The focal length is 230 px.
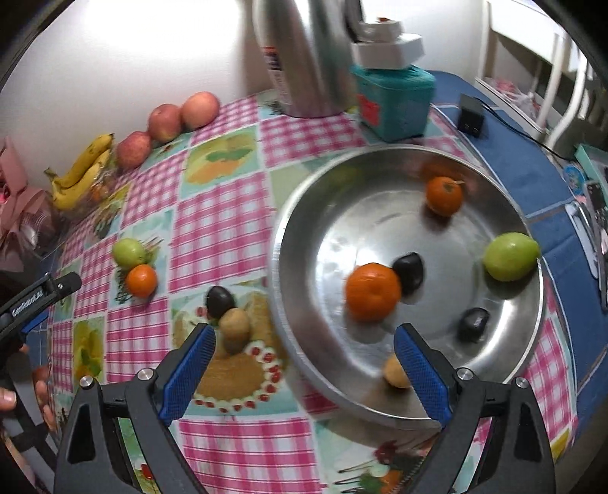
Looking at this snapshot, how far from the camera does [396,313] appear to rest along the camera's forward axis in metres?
0.166

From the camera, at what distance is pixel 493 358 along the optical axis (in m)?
0.123

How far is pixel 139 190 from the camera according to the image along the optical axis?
0.989 ft

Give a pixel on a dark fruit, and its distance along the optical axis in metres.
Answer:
[219, 302], 0.178 metres

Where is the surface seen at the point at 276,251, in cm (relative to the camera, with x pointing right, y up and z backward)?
(-2.0, 0.7, -17.0)

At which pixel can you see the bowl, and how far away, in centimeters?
(300, 342), 14.3 centimeters

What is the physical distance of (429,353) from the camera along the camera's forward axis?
3.11 inches

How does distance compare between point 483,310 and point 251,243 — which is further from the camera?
point 251,243

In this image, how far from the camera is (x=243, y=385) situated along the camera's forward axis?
16.4cm

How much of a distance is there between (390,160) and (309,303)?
0.151 meters

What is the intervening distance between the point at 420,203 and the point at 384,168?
48mm

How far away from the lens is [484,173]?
162mm

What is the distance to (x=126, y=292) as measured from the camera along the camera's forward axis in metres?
0.227

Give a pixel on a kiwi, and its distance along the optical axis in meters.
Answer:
(235, 329), 0.164 meters

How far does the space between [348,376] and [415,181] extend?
18.6 centimetres

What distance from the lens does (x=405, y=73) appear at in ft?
0.543

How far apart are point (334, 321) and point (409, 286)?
6.2cm

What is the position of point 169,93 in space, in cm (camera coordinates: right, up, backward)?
(-26.1, 32.9, -31.1)

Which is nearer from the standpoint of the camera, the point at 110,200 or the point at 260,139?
the point at 260,139

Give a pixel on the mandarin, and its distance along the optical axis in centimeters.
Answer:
[141, 280], 19.6 centimeters

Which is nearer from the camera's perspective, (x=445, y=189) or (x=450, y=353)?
(x=450, y=353)
